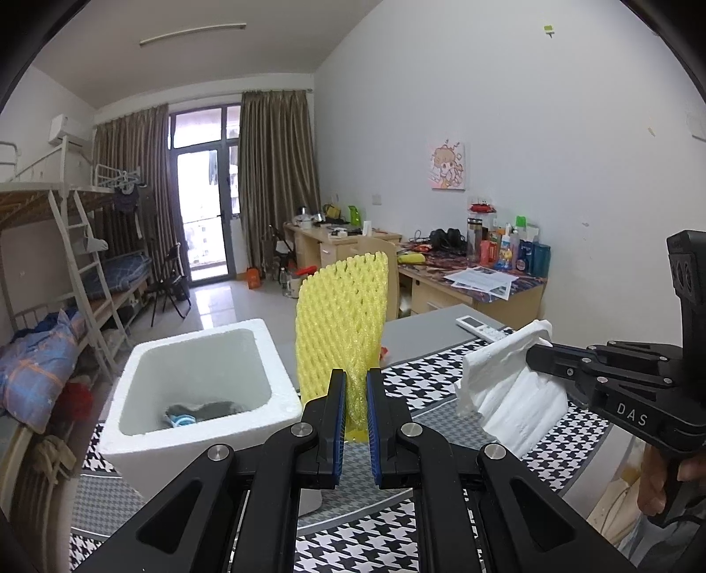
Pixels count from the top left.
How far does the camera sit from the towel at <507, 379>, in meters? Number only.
0.160
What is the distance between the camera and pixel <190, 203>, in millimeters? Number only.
3094
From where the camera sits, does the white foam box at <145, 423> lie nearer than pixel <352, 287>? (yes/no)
no
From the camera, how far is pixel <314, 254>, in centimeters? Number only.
265.8
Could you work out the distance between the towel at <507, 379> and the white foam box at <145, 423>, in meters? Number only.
0.306
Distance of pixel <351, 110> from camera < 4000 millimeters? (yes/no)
yes
